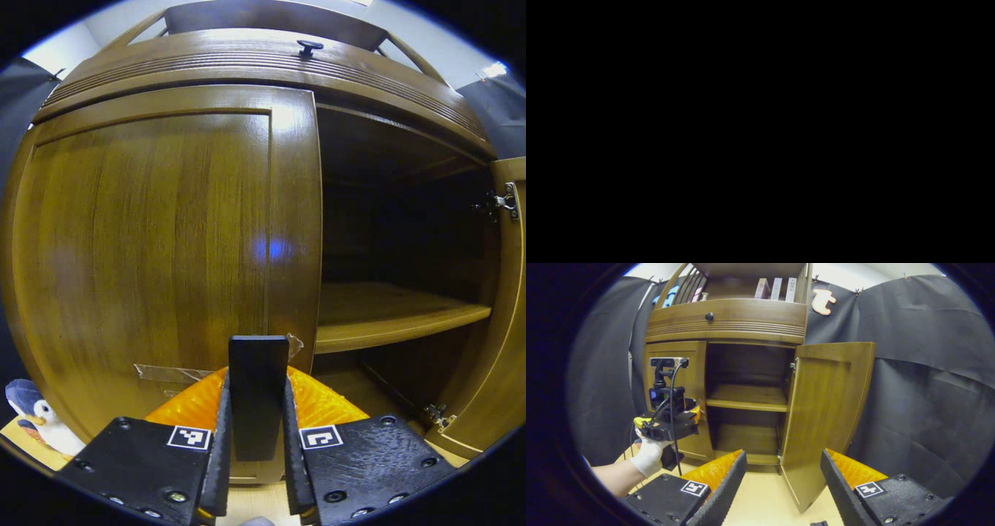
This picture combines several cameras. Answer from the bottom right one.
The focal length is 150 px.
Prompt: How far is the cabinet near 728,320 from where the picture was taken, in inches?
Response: 12.3

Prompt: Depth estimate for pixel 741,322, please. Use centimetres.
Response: 31.2

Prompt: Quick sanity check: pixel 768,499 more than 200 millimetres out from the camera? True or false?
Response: true

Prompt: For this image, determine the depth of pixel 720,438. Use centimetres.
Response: 57.1

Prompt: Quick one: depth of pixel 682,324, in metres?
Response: 0.319

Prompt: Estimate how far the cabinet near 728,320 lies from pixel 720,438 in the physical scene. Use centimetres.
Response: 48.8

